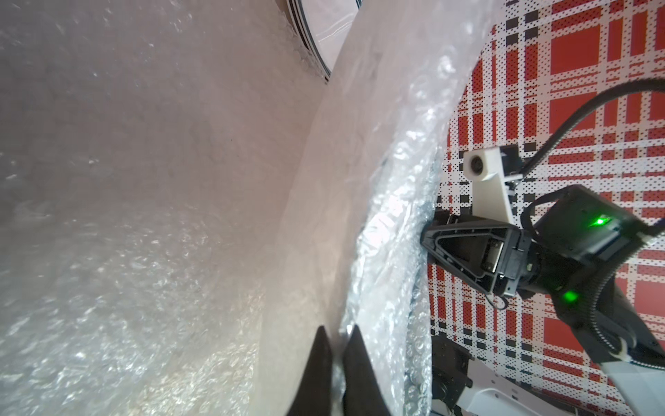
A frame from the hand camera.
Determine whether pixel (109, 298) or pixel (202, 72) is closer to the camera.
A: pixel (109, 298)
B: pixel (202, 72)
A
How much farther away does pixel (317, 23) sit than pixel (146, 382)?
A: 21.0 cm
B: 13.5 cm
B
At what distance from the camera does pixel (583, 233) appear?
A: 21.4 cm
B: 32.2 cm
A
